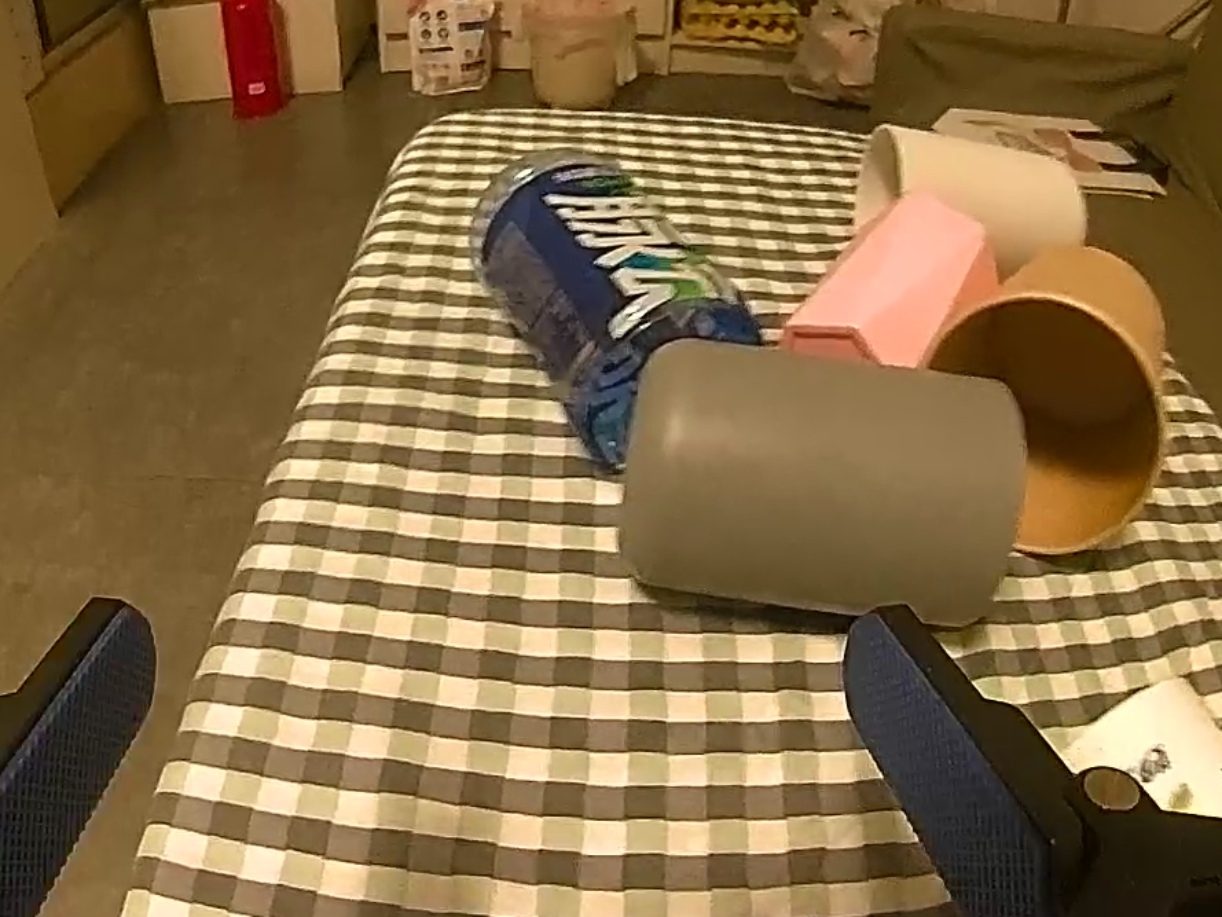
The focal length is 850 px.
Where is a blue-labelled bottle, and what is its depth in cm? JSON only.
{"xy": [605, 289], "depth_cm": 24.6}
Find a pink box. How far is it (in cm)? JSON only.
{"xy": [894, 282], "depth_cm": 26.7}
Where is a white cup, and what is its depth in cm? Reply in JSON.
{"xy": [976, 200], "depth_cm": 31.5}
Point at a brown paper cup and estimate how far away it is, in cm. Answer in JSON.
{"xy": [1072, 392], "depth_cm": 27.5}
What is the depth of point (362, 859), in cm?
17.4
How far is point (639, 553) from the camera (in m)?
0.211
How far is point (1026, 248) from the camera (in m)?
0.318
